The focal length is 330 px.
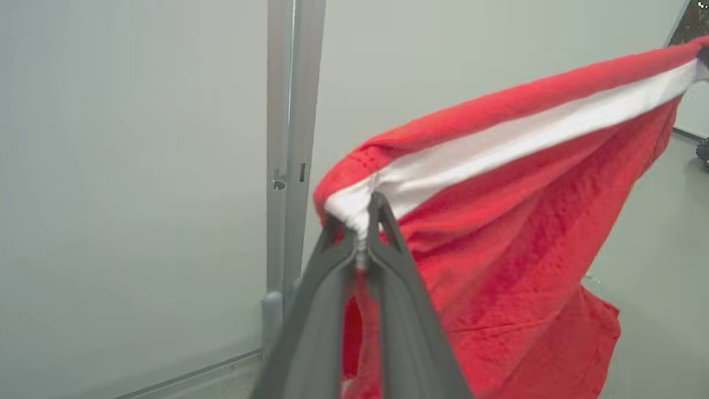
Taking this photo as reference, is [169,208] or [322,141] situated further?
[322,141]

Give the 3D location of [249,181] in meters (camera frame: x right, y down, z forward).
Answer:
(-0.153, -0.027, 0.481)

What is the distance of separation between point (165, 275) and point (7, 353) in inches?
9.26

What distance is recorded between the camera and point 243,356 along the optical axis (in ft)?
2.21

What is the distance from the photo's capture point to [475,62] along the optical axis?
55.5 centimetres

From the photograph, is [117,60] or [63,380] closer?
[117,60]

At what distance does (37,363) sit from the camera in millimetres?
469

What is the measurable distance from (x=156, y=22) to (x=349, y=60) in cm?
23.3

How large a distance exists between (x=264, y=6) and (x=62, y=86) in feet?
0.74

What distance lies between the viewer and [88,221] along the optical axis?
1.327 feet

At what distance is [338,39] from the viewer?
0.42m

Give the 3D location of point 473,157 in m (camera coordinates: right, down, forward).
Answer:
(0.046, -0.016, 0.127)

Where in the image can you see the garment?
[513, 223]

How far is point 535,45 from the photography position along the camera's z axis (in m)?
0.59

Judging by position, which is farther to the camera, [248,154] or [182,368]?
[182,368]

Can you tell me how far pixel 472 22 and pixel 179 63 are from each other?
42.7cm

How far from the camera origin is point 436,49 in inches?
19.79

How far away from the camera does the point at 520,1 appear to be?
522 millimetres
